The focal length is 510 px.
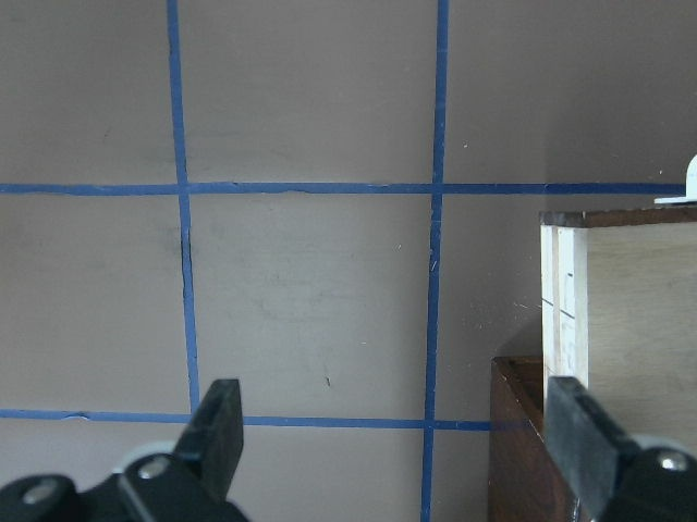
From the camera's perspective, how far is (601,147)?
45.6 centimetres

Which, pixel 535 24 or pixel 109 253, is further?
pixel 109 253

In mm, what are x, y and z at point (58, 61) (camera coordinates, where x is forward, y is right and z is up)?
(461, -272, 181)

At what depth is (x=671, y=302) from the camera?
1.163 feet

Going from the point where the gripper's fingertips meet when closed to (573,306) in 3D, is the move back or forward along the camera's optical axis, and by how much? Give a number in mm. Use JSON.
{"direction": "forward", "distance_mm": 159}

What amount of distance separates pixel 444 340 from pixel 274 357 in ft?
0.549

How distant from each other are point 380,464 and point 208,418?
43.8 centimetres

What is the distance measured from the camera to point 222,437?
0.124 meters

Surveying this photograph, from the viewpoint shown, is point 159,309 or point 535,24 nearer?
point 535,24

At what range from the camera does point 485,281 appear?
1.578ft

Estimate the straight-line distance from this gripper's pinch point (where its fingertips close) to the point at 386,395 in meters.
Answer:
0.359

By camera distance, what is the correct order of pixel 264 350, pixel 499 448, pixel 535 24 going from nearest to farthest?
pixel 535 24 < pixel 499 448 < pixel 264 350

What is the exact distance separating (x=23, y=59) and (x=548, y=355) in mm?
520

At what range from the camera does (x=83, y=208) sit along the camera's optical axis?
0.485 metres

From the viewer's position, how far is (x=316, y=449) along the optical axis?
0.519m

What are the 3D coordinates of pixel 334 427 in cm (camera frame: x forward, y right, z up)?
(51.4, -2.3, -17.0)

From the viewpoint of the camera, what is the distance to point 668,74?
17.43 inches

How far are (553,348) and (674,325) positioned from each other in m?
0.085

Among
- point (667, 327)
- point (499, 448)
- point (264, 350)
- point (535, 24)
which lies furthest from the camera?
point (264, 350)

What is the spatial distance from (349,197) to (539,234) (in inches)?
7.09

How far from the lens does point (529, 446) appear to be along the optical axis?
0.382 metres

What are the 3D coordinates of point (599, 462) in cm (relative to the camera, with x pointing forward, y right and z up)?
(11.0, 5.2, -4.4)

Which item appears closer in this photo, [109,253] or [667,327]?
[667,327]

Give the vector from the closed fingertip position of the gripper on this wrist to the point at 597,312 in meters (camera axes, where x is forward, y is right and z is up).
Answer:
(0.200, 0.158, 0.001)

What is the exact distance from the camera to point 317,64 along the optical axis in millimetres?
453

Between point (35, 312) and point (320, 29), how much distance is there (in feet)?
1.278

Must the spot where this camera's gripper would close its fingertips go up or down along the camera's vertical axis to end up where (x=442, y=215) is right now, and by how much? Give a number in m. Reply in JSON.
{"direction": "up", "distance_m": 0.079}
